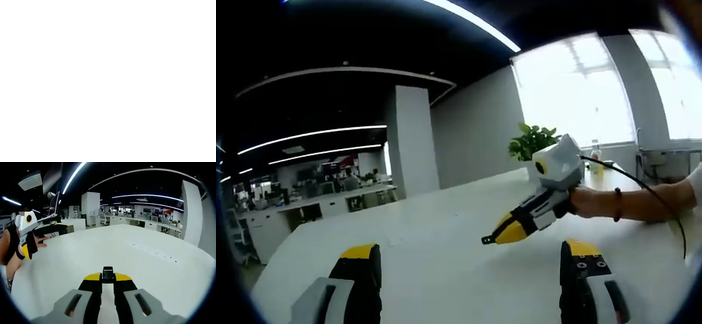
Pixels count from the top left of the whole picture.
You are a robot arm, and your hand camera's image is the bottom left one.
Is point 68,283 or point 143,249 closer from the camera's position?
point 68,283

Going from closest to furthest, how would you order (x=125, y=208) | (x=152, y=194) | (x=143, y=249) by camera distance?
1. (x=143, y=249)
2. (x=152, y=194)
3. (x=125, y=208)

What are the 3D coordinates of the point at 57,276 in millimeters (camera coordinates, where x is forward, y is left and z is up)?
(154, 147, -96)

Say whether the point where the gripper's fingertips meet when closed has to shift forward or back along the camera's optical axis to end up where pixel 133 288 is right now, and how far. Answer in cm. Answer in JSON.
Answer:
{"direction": "back", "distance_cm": 5.8}

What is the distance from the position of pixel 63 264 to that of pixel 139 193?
209.56 inches

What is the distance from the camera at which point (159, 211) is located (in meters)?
3.702

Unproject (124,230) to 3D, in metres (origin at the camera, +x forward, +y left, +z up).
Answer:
(0.622, -0.153, 0.112)

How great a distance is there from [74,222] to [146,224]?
2.147 m

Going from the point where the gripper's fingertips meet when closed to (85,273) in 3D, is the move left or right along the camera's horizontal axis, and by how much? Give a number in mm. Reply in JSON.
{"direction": "left", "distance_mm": 74}

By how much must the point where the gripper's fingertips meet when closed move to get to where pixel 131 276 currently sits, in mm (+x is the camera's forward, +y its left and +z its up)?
(42, -53, -32)

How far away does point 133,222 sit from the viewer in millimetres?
2729

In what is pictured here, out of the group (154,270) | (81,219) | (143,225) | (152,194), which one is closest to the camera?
(154,270)

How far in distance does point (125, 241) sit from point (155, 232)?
0.478 m

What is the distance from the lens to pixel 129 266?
0.667ft

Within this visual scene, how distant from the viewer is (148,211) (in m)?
4.056

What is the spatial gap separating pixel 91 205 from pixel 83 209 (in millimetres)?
678

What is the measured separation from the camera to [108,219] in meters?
3.233

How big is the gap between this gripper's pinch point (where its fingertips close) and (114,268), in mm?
75

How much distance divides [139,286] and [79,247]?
29.0 cm

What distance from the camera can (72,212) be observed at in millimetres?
5020

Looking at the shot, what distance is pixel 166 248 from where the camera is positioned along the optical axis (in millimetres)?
298

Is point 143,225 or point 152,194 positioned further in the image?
point 152,194

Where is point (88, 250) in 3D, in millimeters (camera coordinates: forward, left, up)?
(296, 82, -32)

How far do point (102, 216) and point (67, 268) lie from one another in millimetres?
3379

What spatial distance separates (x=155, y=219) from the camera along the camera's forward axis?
10.691 feet

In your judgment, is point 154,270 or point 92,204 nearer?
point 154,270

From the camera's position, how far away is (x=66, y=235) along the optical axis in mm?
515
